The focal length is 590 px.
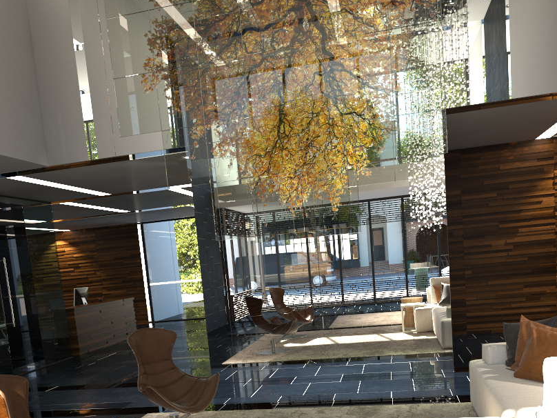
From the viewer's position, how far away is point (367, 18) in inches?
234

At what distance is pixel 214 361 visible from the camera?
6946 mm

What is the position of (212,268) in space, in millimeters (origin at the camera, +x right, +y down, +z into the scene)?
(-774, 695, 7021)

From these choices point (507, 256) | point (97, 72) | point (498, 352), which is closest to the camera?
point (498, 352)

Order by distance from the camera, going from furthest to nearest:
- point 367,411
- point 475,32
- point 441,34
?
point 475,32, point 441,34, point 367,411

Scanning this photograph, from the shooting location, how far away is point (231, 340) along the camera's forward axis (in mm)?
6919

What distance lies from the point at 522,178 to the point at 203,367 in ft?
17.9

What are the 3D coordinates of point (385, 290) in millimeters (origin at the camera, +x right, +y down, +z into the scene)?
(1195, 895, 6643)

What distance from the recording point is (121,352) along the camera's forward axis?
10.5 meters

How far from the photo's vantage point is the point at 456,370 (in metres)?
6.54

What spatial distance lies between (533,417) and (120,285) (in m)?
14.7

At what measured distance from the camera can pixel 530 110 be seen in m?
7.20

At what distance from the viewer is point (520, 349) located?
170 inches

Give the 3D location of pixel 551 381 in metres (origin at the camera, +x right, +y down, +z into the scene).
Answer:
(1.18, 0.73, 2.51)

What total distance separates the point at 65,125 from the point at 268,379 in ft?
12.8

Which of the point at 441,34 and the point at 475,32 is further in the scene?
the point at 475,32

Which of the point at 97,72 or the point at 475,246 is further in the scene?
the point at 475,246

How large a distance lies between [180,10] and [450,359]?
452cm

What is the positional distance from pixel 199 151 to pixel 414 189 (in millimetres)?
2327

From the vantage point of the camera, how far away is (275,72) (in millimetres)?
6080

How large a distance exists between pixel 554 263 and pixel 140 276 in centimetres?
1089

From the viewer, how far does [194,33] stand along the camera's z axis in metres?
6.25

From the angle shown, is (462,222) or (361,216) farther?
(462,222)
